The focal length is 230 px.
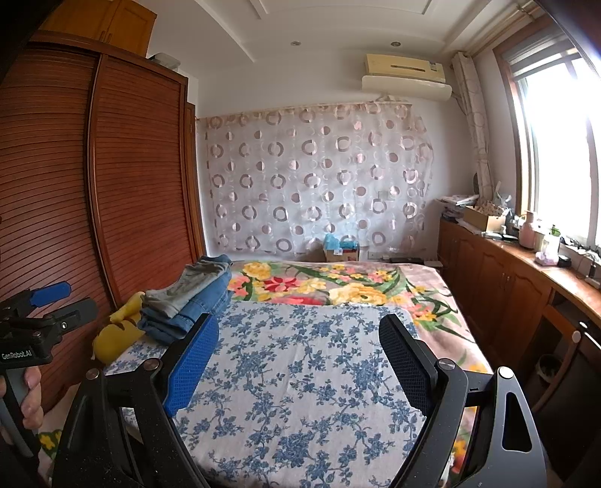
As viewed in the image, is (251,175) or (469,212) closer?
(469,212)

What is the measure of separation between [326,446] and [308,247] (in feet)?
6.908

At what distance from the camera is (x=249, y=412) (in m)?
0.357

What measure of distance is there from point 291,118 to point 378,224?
1263mm

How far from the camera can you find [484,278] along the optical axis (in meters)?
1.300

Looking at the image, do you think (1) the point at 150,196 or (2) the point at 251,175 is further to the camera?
(2) the point at 251,175

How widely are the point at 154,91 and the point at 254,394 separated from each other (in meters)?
1.517

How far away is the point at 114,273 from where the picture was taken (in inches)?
33.72

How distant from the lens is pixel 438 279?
4.415 ft

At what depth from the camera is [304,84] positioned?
1806 mm

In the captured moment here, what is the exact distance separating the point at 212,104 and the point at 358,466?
2784mm

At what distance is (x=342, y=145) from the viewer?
1.963m

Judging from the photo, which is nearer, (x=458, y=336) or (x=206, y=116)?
(x=458, y=336)

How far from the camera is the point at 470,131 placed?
1.554 meters

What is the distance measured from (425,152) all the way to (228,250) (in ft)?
7.166

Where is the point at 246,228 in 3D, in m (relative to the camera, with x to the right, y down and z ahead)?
(-0.532, -0.347, 2.395)

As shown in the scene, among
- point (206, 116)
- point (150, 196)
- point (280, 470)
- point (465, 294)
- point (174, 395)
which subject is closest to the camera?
point (174, 395)

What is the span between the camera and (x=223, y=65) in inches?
69.96

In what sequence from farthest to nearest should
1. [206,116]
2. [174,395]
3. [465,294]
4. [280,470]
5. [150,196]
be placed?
[206,116]
[465,294]
[150,196]
[280,470]
[174,395]

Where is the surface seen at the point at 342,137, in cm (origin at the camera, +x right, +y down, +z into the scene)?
(37.6, -111.3, 193.4)

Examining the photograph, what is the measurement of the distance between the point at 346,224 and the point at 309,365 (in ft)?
6.179

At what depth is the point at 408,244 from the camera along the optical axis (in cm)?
212.4

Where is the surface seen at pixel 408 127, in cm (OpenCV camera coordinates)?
(96.2, -119.4, 175.1)
